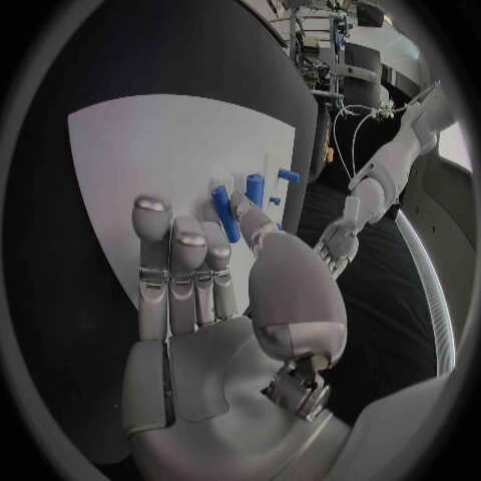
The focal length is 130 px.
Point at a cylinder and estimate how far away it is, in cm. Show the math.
Location: (255, 188)
Edges: (246, 190), (264, 191)
Size in the image = √((264 - 246)² + (191 - 190)²) = 18 px
Physical size ≈ 2.3 cm
Depth = focal length · physical size / size in the image = 130 · 2.3 / 18 = 16.6 cm
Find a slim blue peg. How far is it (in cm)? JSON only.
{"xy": [224, 213], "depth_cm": 14.0}
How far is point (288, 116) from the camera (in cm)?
23.4
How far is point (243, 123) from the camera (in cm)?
14.1
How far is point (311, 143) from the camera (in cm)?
46.4
